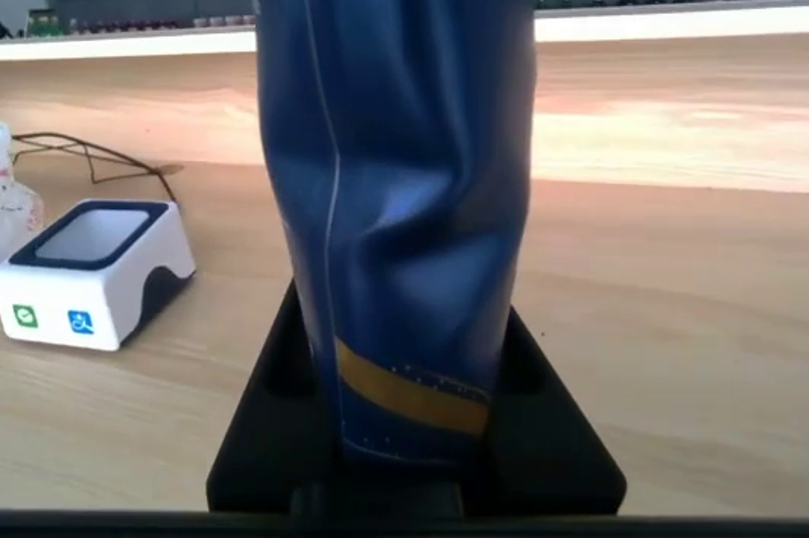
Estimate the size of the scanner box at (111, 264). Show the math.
Real size ≈ 14.5 cm
Edges: (16, 339), (178, 213)
Size in the image = √((178 − 16)² + (339 − 213)²) = 205 px
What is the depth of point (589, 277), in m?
0.385
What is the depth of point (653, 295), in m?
0.358
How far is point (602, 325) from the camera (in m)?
0.335
